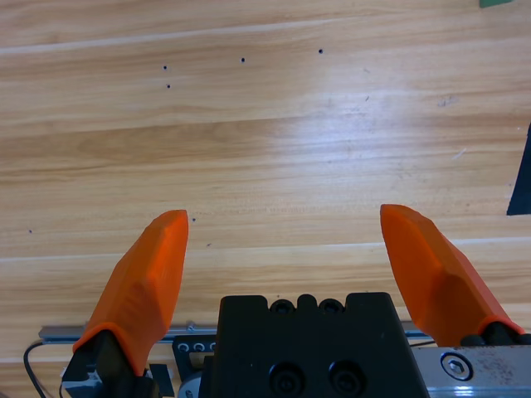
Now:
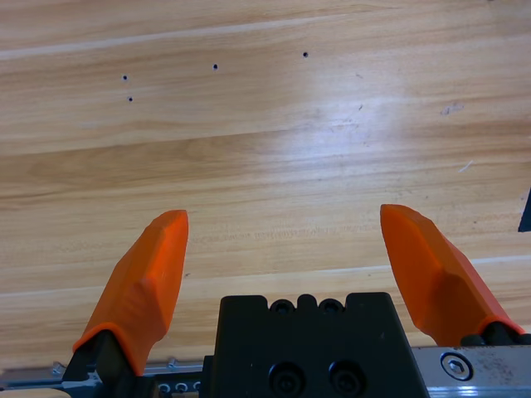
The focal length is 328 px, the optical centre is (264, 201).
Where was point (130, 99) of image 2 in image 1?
[168, 86]
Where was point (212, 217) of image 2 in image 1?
[234, 193]
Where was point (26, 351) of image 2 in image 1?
[63, 310]
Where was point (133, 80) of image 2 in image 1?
[172, 70]
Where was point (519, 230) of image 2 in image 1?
[508, 213]
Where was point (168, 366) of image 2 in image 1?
[188, 328]
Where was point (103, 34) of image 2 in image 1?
[149, 30]
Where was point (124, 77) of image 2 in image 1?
[165, 67]
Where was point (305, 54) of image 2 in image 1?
[321, 51]
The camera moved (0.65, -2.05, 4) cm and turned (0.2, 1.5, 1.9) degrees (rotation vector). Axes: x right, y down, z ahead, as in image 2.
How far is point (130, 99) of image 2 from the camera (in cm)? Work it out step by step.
In image 1: (168, 86)
Lens distortion: small
Without the rotation = (168, 86) rotated by (-0.2, -1.5, -1.9) degrees = (155, 90)
Shift in x = 155 - 130 = 25 px
Pixels from centre = 155 - 264 = -109 px
Depth = (focal length × move right - pixels from centre × move ahead) / shift = (328 × 0.65 - (-109) × 4) / 25 = (213.2 - (-436)) / 25 = 649.2 / 25 = 26.0 cm
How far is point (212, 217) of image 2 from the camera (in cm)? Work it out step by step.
In image 1: (234, 193)
Lens distortion: small
Without the rotation = (234, 193) rotated by (-0.2, -1.5, -1.9) degrees = (225, 195)
Shift in y = 195 - 217 = -22 px
Pixels from centre = 195 - 201 = -6 px
Depth = (focal length × move down - pixels from centre × move ahead) / shift = (328 × (-2.05) - (-6) × 4) / (-22) = (-672.4 - (-24)) / (-22) = -648.4 / (-22) = 29.5 cm
